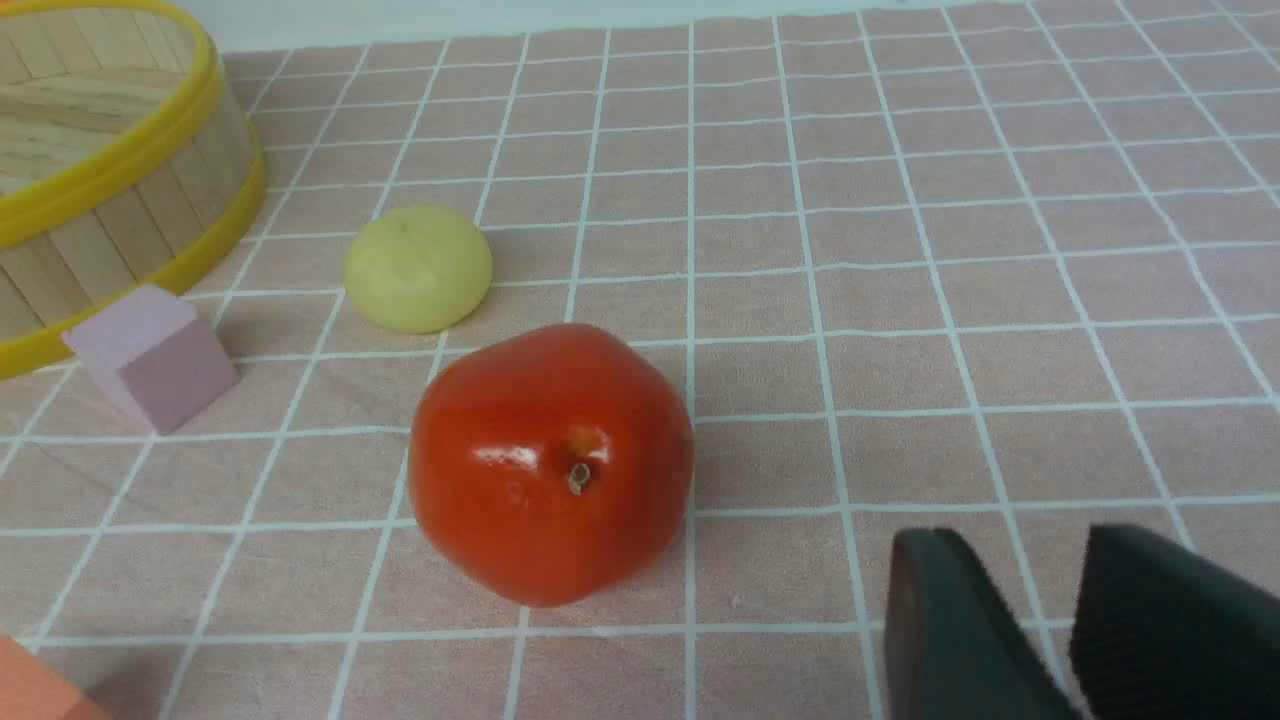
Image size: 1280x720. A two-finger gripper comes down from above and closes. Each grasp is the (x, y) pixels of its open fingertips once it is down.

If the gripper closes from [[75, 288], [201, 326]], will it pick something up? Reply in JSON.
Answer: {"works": false, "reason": "finger_hits_object"}

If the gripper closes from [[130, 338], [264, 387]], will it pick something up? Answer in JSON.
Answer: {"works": true}

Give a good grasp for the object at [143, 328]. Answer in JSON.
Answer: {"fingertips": [[69, 457], [273, 326]]}

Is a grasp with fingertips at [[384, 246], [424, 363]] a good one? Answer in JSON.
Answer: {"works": true}

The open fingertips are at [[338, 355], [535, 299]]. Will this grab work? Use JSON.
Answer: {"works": false, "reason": "slips"}

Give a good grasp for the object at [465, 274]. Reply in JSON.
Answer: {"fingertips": [[333, 348], [519, 242]]}

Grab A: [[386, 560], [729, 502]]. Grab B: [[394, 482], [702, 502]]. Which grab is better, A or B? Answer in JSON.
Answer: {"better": "B", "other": "slips"}

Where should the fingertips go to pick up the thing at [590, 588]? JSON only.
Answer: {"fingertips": [[389, 504], [710, 424]]}

